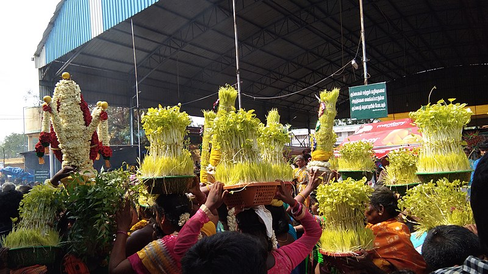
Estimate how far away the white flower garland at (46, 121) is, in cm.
479.7
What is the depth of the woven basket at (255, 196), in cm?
223.8
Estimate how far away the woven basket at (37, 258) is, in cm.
233.6
